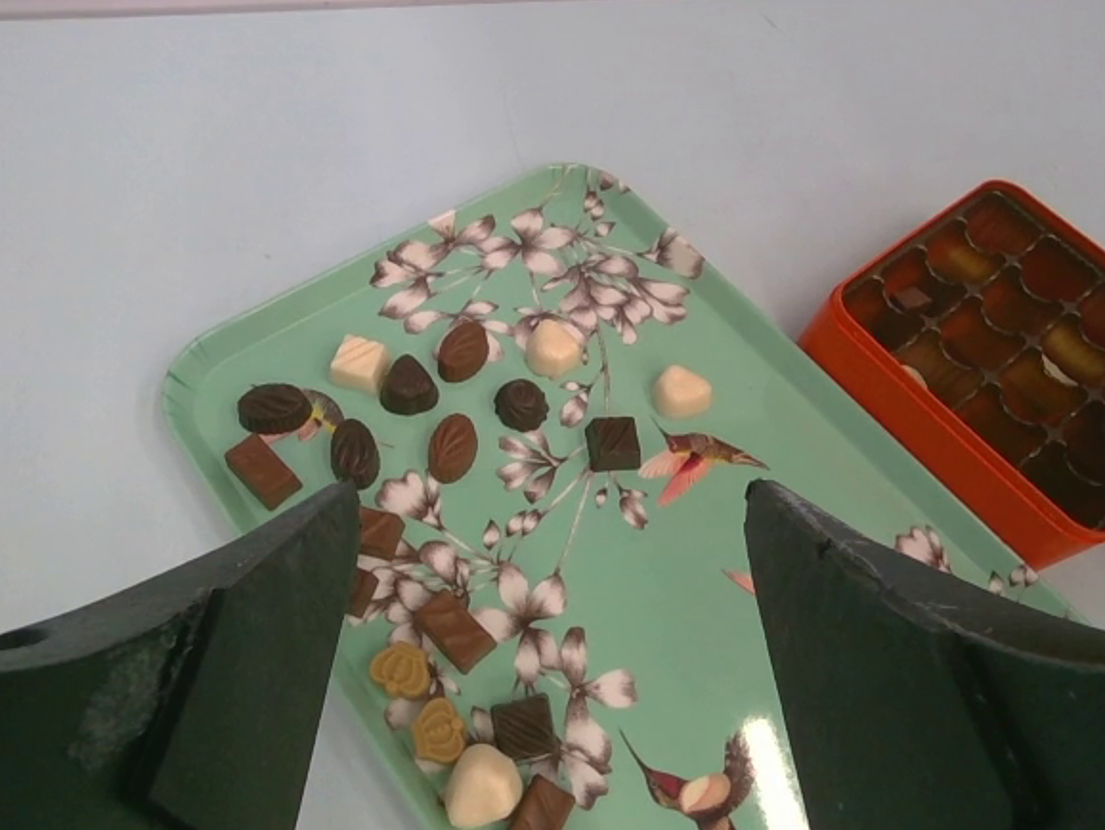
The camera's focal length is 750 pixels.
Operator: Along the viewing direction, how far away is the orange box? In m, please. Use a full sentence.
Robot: The photo places the orange box at a depth of 0.430 meters.
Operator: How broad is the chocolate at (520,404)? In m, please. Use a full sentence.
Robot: A grasp on the chocolate at (520,404) requires a jaw opening of about 0.028 meters.
